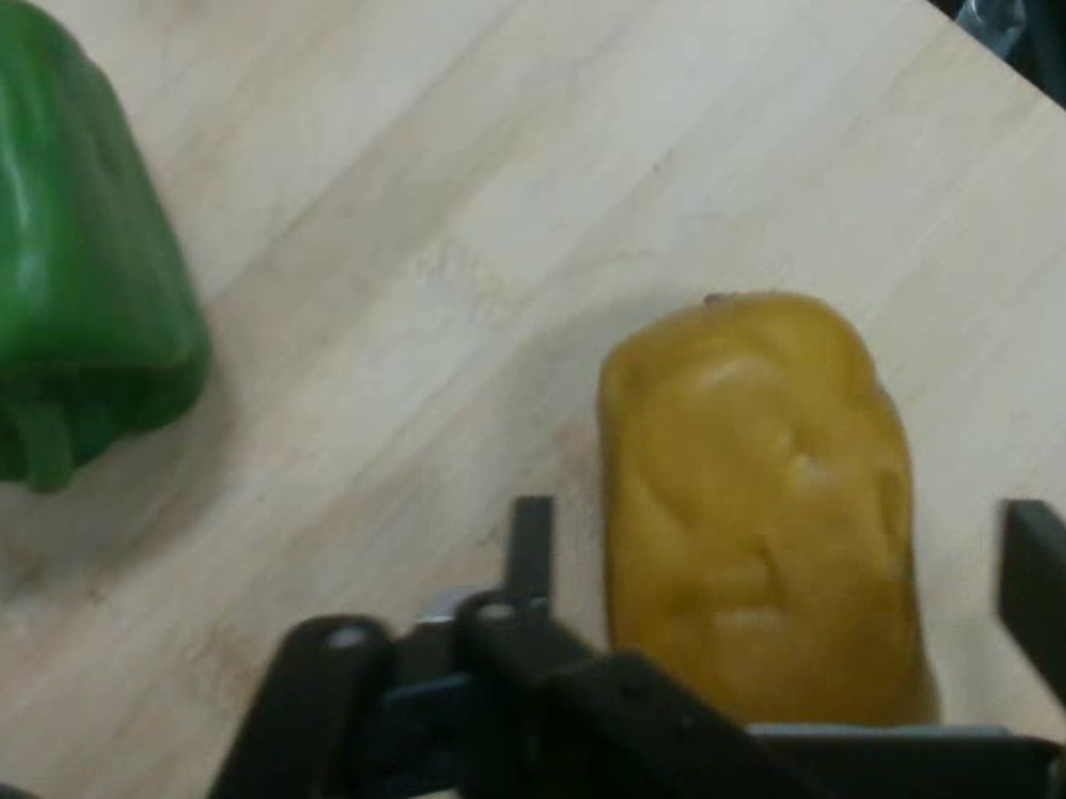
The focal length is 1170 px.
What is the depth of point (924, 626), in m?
0.232
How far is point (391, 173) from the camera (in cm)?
25.5
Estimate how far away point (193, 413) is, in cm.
24.7
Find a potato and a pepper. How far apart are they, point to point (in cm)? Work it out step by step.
Potato: at (763, 496), depth ≈ 18.2 cm
Pepper: at (51, 282), depth ≈ 19.3 cm
Difference in the image plane ≈ 11.9 cm
Depth difference = 19.3 − 18.2 = 1.1 cm
Straight-line distance = √(difference in the image plane² + depth difference²) = √(11.9² + 1.1²) = 12.0 cm
